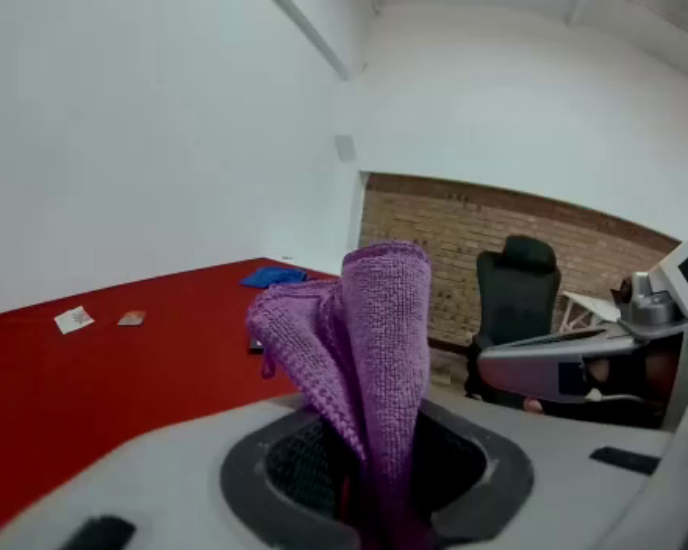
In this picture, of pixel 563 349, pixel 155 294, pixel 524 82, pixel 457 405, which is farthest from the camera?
pixel 524 82

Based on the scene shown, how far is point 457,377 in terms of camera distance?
1.66m

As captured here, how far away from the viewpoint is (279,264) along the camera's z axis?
1.23 meters

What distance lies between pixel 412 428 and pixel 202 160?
111.0cm

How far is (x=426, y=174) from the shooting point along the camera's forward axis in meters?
1.76

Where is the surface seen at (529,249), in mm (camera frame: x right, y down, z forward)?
(1027, -142, 1077)

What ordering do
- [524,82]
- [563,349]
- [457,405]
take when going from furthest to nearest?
[524,82] → [563,349] → [457,405]

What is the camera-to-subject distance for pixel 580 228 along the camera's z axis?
1379 millimetres

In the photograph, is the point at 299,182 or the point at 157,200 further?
the point at 299,182

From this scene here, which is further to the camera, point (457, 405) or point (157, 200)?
point (157, 200)

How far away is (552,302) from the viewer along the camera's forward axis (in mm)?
1052

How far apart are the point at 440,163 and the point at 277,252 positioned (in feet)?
4.70

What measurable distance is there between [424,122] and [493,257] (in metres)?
1.31

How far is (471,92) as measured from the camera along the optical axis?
148.5 centimetres

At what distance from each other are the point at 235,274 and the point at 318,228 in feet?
3.12

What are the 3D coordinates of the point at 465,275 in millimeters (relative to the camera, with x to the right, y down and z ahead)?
(1046, 10, 1877)

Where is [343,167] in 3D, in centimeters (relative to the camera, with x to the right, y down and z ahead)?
(-1.8, -91.9, 191.5)

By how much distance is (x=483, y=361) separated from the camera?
0.15m

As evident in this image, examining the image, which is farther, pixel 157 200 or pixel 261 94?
pixel 261 94

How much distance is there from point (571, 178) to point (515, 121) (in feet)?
2.14

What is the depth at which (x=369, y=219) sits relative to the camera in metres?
2.16

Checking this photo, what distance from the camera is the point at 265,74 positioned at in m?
0.96

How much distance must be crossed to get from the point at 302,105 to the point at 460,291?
6.156 ft
